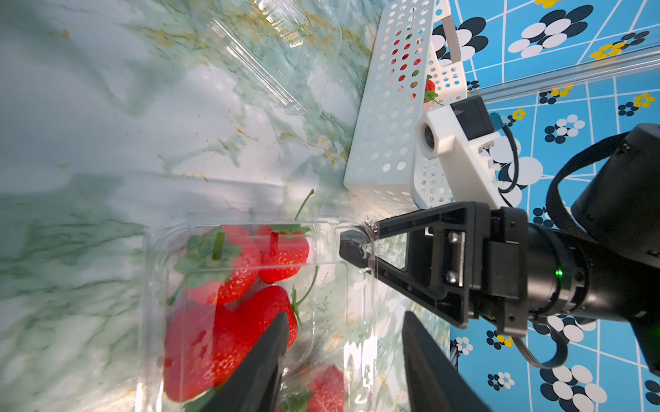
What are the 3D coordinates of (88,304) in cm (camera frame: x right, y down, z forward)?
(-11.4, 4.7, 10.5)

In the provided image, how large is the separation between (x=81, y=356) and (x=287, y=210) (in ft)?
0.422

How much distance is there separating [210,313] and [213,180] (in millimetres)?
74

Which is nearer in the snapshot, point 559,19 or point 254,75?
point 254,75

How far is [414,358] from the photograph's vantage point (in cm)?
7.8

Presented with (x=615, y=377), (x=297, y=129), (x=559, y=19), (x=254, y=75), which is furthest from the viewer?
(x=615, y=377)

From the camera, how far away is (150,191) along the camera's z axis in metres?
0.123

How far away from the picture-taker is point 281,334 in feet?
0.280

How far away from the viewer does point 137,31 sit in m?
0.119

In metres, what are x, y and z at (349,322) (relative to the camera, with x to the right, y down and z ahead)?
(0.010, 0.139, 0.266)

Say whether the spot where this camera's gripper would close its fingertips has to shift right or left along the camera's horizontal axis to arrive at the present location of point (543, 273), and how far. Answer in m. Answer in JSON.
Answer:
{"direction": "right", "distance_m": 0.125}

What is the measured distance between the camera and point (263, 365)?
68 mm

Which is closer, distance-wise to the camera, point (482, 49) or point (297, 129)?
point (297, 129)

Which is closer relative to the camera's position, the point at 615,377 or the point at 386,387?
the point at 386,387

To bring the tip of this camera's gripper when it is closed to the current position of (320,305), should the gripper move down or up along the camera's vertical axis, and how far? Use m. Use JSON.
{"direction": "down", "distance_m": 0.053}

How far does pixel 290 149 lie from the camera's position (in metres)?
0.200

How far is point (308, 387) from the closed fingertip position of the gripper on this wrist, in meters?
0.108

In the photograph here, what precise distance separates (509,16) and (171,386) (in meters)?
0.707

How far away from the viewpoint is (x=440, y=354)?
0.072 m

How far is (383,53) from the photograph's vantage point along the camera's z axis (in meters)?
0.294

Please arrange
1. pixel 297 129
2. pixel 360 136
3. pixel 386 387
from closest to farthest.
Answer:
1. pixel 297 129
2. pixel 360 136
3. pixel 386 387

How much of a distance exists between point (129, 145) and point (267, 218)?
0.298 ft

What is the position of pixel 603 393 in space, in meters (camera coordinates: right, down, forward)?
(0.595, 0.427, 0.523)

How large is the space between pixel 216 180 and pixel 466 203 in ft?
0.511

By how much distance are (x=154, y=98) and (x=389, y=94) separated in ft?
0.690

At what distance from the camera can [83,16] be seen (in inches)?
4.09

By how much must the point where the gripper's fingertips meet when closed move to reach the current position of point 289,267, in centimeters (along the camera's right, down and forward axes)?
(-3.5, -0.4, 6.1)
